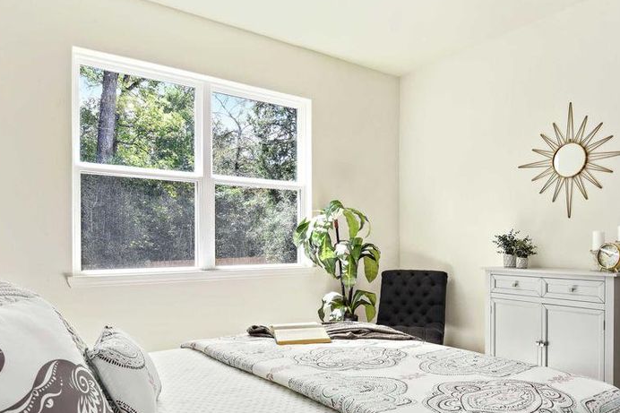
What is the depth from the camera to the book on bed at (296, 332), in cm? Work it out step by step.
Edge pixels: (272, 335), (327, 331)
Physical size across the view ≈ 26.3 cm
Size in the image = sqrt((327 - 272)^2 + (335 - 331)^2) = 55 px
Focal length ≈ 490 px
Distance = focal length * physical size / size in the image = 490 * 26.3 / 55 = 234.3 cm
